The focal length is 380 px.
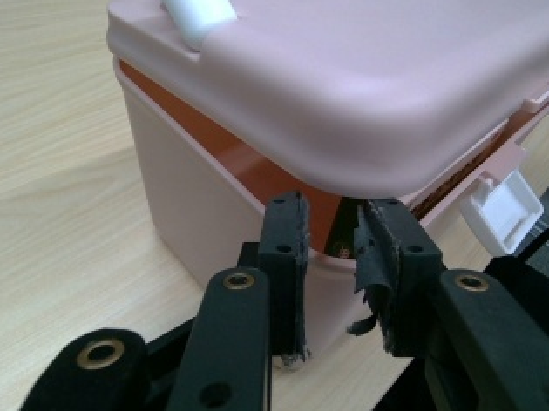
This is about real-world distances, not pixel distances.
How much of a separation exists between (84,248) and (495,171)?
0.796 ft

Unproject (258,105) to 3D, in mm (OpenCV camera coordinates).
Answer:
(-4, -26, 98)

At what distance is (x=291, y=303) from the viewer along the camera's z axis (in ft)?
0.25

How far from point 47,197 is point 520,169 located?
1.376ft

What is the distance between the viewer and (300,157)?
0.312 ft

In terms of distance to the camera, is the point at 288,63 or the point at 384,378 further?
the point at 384,378

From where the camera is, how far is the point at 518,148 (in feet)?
0.55

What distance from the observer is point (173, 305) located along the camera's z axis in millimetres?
234

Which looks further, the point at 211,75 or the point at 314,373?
the point at 314,373

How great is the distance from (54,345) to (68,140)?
0.17m

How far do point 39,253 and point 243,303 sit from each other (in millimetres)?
232

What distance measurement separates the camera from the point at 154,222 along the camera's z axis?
25.2 centimetres

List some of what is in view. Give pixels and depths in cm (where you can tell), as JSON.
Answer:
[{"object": "lid", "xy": [384, 75]}, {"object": "latch", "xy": [502, 209], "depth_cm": 17.2}]

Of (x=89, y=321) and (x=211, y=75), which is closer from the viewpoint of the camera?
(x=211, y=75)

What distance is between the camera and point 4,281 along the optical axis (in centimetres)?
23.3

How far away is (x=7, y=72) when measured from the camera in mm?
361

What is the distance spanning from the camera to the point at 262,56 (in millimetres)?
93

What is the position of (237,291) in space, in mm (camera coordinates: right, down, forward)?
(-6, 16, 69)
